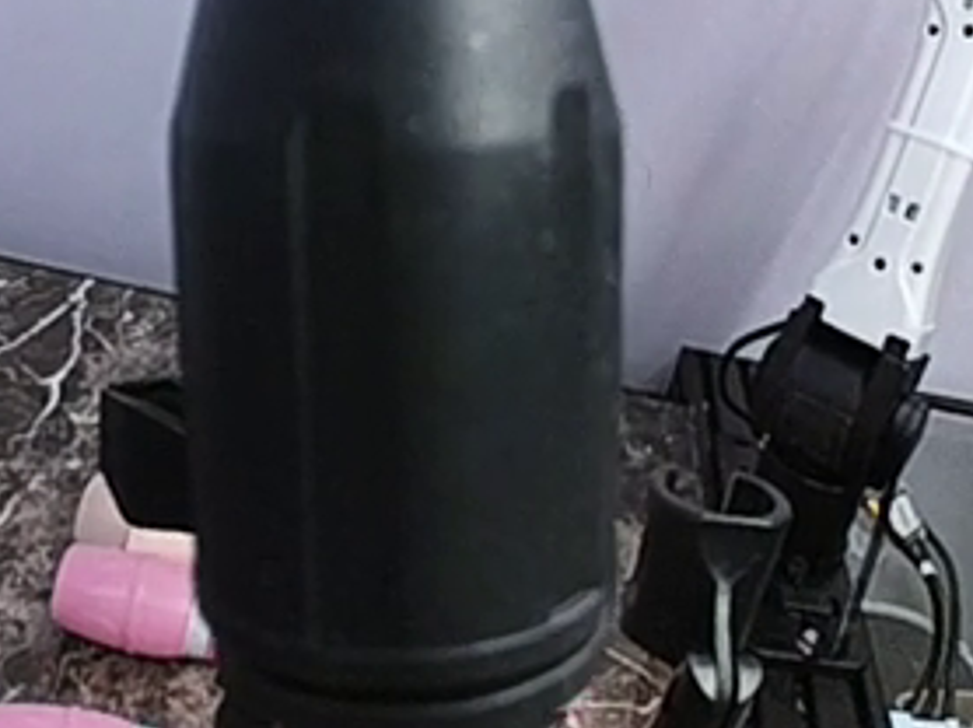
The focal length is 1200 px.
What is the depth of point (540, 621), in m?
0.059
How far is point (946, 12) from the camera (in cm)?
51.3
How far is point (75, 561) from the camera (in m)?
0.497
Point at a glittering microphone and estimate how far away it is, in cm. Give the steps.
Position in the image: (131, 603)
Edge pixels: (127, 654), (142, 553)
Apparent span = sqrt((142 - 127)^2 + (654 - 553)^2) = 102 px
Real span: about 4.4 cm
Depth = focal length * real span / apparent span = 1200 * 4.4 / 102 = 51.8 cm
